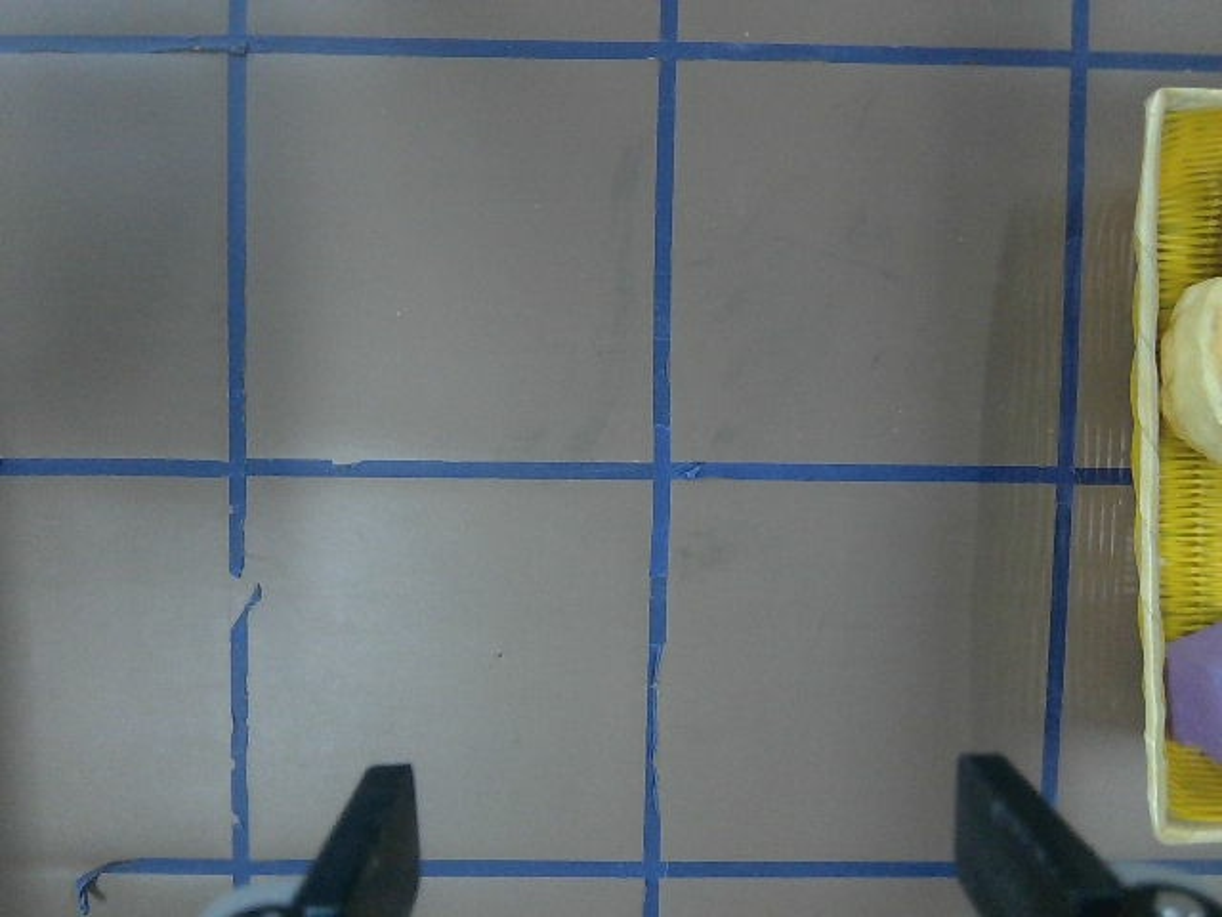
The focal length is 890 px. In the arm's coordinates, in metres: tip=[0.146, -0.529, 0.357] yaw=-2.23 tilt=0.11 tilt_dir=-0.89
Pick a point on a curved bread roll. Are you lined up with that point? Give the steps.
Curved bread roll: pixel (1190, 362)
Spot straight below the gripper: (626, 564)
Offset right in the image ~ 0.299 m
Offset up in the image ~ 0.105 m
Image right, in the arm's axes = (cos(yaw), sin(yaw)) = (cos(-2.23), sin(-2.23)) = (-0.612, -0.790)
Image up, in the arm's axes = (-sin(yaw), cos(yaw)) = (0.790, -0.612)
Move = offset right * image right + offset up * image up = 0.299 * (-0.612, -0.790) + 0.105 * (0.790, -0.612) = (-0.100, -0.300) m
Goal = tip + move = (0.146, -0.529) + (-0.100, -0.300) = (0.046, -0.829) m
Distance to move = sqrt((-0.100)**2 + (-0.300)**2) = 0.316 m
Lined up (within 0.02 m)? 0.316 >= 0.02, so no
